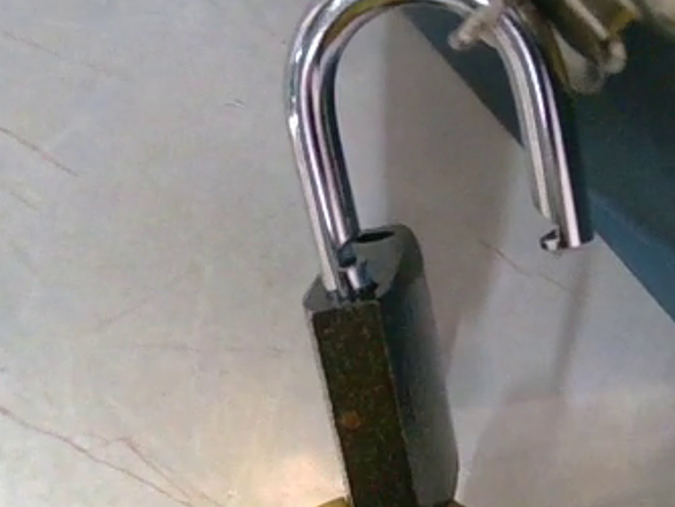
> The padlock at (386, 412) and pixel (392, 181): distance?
4.1cm
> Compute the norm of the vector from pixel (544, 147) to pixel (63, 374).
The distance is about 7.5cm.
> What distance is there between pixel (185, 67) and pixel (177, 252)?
I get 2.5cm.
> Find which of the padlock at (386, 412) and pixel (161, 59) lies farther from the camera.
My answer is pixel (161, 59).
